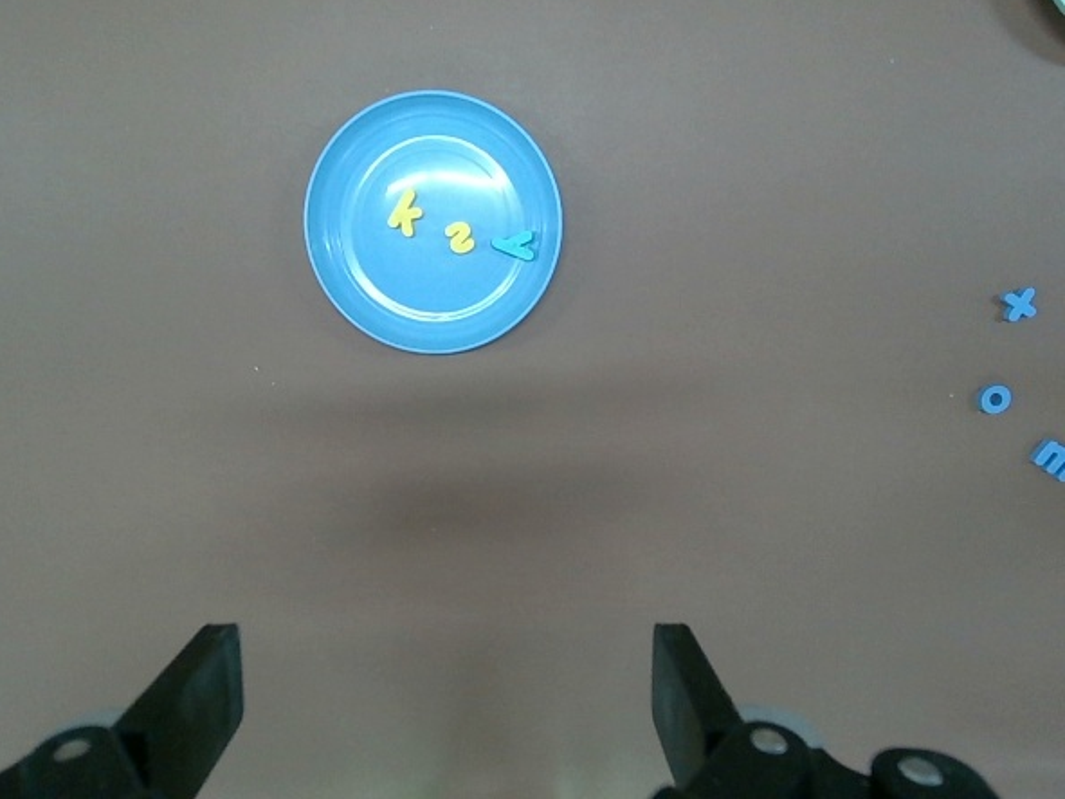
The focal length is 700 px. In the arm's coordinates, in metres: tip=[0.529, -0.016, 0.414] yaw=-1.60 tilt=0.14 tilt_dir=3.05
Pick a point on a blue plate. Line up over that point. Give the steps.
Blue plate: pixel (431, 219)
Spot straight below the gripper: (484, 339)
Gap right in the picture ≈ -0.041 m
Gap up in the picture ≈ 0.094 m
Picture right, in the arm's axes = (cos(yaw), sin(yaw)) = (cos(-1.60), sin(-1.60)) = (-0.029, -1.000)
Picture up, in the arm's axes = (-sin(yaw), cos(yaw)) = (1.000, -0.029)
Move = gap right × picture right + gap up × picture up = -0.041 × (-0.029, -1.000) + 0.094 × (1.000, -0.029) = (0.095, 0.038) m
New position = tip + move = (0.529, -0.016) + (0.095, 0.038) = (0.624, 0.022) m
Length of the move = √(0.095² + 0.038²) = 0.102 m
Already lined up (within 0.02 m)? 0.102 ≥ 0.02, so no
